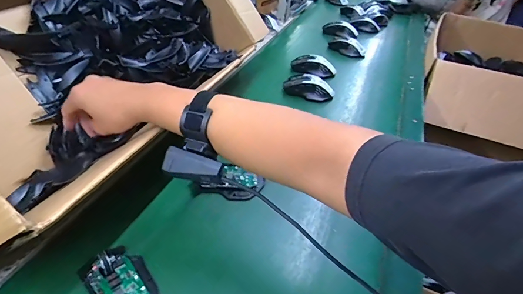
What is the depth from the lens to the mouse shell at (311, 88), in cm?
79.2
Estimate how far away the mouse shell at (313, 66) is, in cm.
89.4
